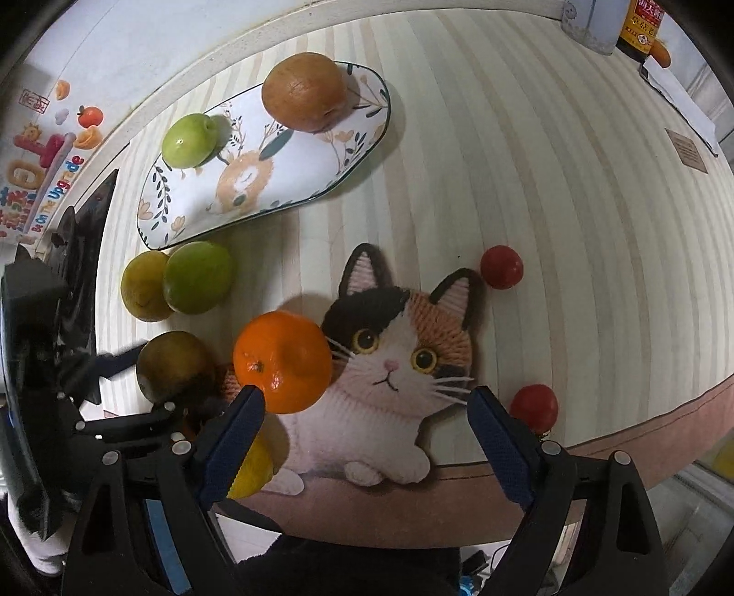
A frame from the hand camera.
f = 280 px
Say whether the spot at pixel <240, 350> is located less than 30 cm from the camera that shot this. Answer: yes
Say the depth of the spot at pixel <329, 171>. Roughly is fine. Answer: Somewhere near 19 cm.
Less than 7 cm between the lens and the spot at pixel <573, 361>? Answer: no
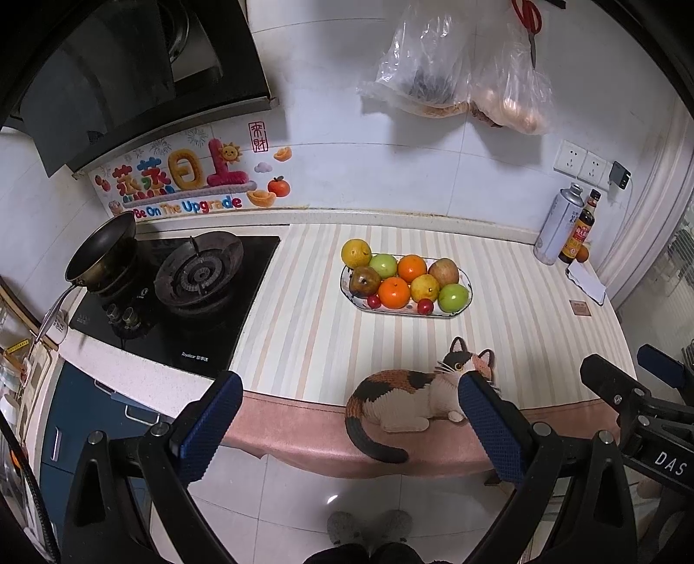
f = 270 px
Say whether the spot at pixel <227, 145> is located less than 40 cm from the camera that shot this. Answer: no
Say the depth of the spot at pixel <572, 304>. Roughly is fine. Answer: Somewhere near 52 cm.
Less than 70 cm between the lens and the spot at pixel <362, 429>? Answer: yes
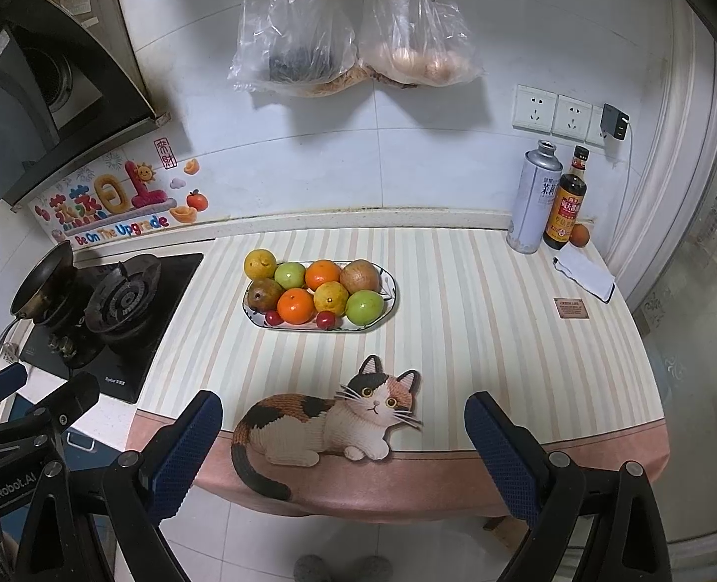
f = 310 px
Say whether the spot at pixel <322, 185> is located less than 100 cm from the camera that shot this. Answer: yes
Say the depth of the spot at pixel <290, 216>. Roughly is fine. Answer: Somewhere near 69 cm.
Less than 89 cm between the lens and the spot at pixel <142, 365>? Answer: yes
